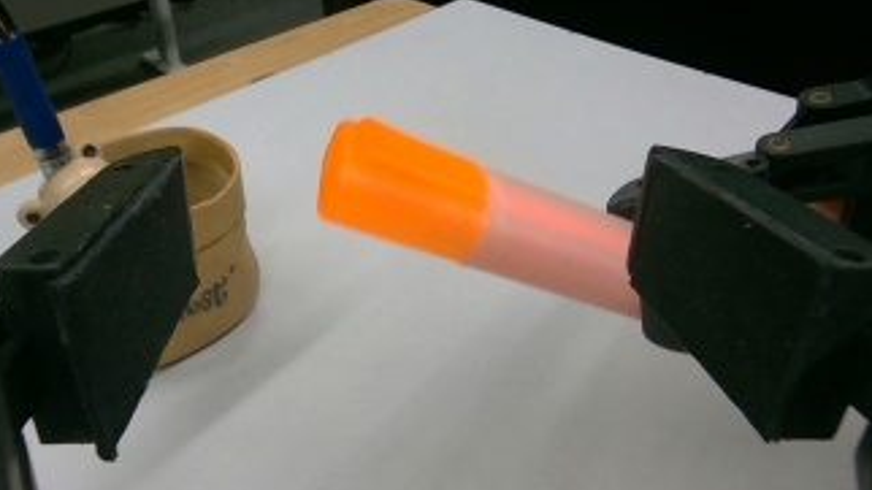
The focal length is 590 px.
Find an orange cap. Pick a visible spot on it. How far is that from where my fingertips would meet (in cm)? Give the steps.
Where the fingertips would meet: at (422, 219), depth ≈ 11.2 cm
Orange cap: at (407, 188), depth ≈ 12.5 cm
Ahead = object depth - fingertip depth = 12.5 - 11.2 = 1.3 cm
Right of the fingertips ≈ -0.2 cm
Down from the fingertips ≈ -0.6 cm
Distance = √(ahead² + right² + down²) = √(1.3² + (-0.2)² + (-0.6)²) = 1.4 cm
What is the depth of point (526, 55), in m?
0.512
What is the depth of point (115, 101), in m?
0.476
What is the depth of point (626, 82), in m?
0.476
